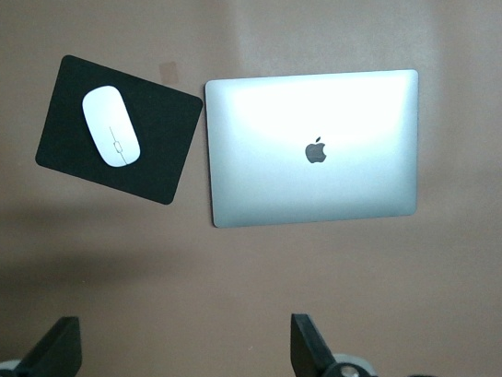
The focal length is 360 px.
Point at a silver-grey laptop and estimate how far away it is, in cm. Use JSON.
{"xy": [309, 147], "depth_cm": 51.2}
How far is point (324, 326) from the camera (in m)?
0.559
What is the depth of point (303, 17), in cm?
49.3
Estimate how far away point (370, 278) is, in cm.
54.9
